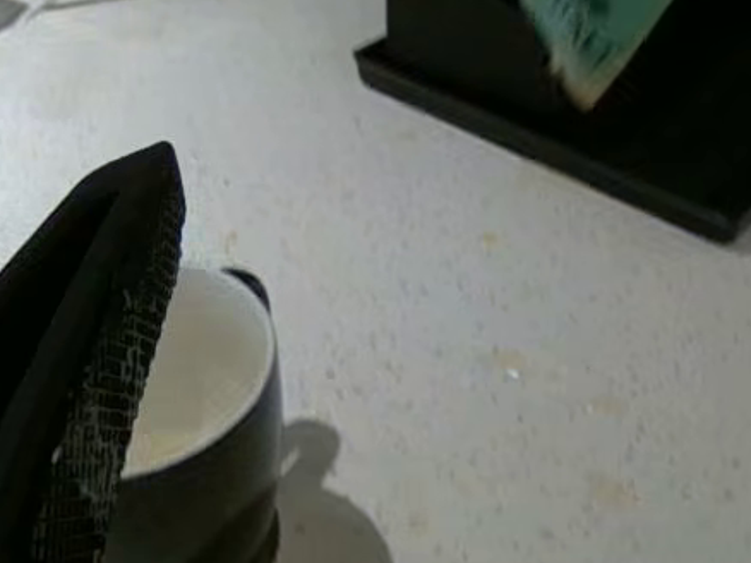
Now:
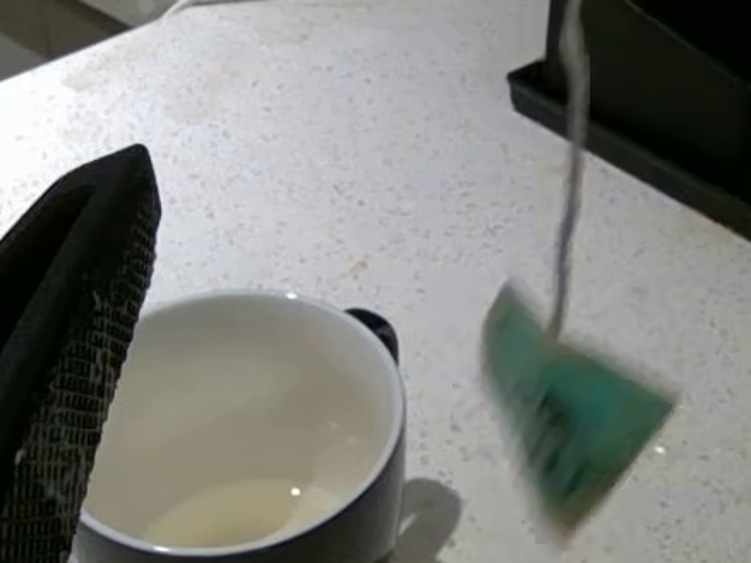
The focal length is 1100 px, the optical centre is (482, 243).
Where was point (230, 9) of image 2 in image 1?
[83, 10]
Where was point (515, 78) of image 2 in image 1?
[361, 55]
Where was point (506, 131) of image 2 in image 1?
[357, 105]
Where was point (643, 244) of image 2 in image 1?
[489, 196]
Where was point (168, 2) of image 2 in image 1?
[20, 8]
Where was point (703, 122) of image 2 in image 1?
[534, 81]
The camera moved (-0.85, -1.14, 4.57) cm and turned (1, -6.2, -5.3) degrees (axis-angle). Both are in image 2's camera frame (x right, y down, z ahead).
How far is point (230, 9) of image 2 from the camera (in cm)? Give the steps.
Same point in image 1: (83, 10)
Lens distortion: small
Corrected for the turn = (83, 10) rotated by (-1, 6.2, 5.3) degrees = (235, 8)
Shift in x = 235 - 230 = 5 px, too small to triangulate
Depth ≈ 64.4 cm
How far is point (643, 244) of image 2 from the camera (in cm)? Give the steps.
Same point in image 1: (489, 196)
Lens distortion: small
Corrected for the turn = (489, 196) rotated by (-1, 6.2, 5.3) degrees = (612, 221)
Shift in x = 612 - 643 = -31 px
Pixels from centre = 612 - 482 = 130 px
Depth = (focal length × move right - pixels from centre × move ahead) / shift = (1100 × (-0.85) - 130 × 4.57) / (-31) = (-935 - 594.1) / (-31) = -1529.1 / (-31) = 49.3 cm
